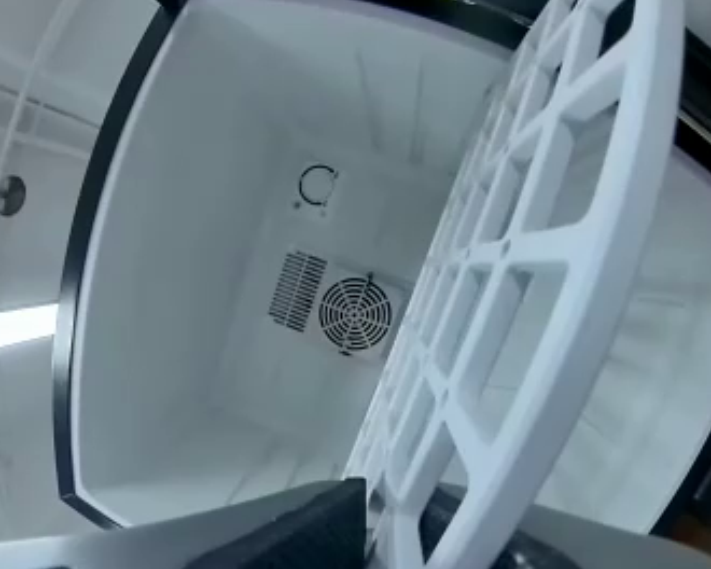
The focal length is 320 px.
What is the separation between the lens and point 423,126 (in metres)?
0.236

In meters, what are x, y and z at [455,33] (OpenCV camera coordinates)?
(0.046, -0.126, 0.138)

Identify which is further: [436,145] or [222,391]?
[222,391]

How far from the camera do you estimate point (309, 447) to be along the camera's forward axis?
35.4cm

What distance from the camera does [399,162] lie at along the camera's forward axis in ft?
1.081

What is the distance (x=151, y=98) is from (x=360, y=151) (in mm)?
212

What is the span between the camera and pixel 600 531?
0.050 m

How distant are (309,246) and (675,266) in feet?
1.139

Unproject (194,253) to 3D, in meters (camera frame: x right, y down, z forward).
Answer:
(-0.138, -0.028, 0.271)

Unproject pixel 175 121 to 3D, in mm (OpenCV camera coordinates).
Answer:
(-119, -108, 195)

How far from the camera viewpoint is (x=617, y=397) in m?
0.214

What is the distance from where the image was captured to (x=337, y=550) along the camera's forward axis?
0.263 feet

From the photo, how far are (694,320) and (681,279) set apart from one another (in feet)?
0.123

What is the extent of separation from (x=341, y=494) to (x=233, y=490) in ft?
0.754

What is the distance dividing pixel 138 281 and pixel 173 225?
1.91 inches

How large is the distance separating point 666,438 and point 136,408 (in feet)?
1.340

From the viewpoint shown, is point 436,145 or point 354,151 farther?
point 354,151

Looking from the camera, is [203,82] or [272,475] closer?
[203,82]

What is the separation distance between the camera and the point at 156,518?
0.196 meters

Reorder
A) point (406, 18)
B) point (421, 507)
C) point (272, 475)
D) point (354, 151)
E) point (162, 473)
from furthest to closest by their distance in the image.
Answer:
point (354, 151) → point (272, 475) → point (162, 473) → point (406, 18) → point (421, 507)

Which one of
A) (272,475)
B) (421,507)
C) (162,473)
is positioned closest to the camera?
(421,507)

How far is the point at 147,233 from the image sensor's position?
210mm

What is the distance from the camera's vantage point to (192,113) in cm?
20.7
